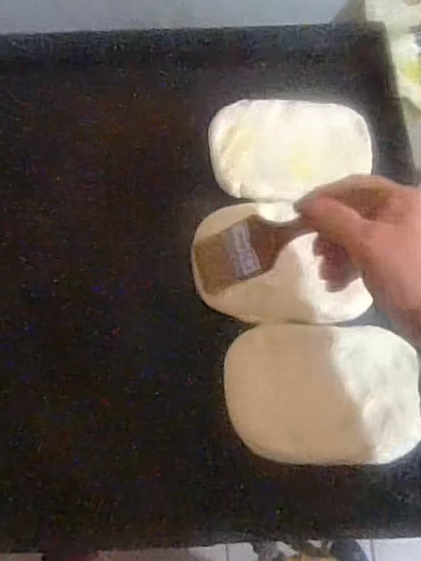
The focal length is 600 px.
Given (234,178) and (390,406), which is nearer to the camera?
(390,406)

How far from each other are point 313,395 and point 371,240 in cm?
16.2

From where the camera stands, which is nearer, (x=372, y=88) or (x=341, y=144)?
(x=341, y=144)

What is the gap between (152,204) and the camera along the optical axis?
698 mm

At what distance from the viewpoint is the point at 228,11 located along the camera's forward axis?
2.538 ft

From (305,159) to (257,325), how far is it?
18.4 cm

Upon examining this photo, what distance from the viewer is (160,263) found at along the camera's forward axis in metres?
0.718

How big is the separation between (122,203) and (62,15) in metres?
0.275

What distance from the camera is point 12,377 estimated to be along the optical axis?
665 millimetres

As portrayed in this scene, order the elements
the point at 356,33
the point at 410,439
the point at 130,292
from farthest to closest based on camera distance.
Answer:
the point at 130,292 > the point at 356,33 > the point at 410,439

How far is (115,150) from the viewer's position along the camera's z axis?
2.195ft

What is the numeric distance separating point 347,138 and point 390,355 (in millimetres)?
224

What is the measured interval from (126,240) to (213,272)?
21.9 cm

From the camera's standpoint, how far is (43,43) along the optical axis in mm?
603

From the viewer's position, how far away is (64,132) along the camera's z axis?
2.109 ft

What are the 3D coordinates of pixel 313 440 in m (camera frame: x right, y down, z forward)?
(0.082, 0.127, 0.479)

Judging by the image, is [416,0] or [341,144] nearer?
[341,144]

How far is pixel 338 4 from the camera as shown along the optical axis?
0.746 m

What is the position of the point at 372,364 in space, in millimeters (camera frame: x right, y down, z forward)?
(137, 71, 505)

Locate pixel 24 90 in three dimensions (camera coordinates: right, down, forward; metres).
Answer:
(-0.193, -0.197, 0.610)

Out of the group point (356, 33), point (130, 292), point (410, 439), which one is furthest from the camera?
point (130, 292)

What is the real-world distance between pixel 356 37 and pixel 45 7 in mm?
395

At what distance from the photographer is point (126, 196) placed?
68.6cm
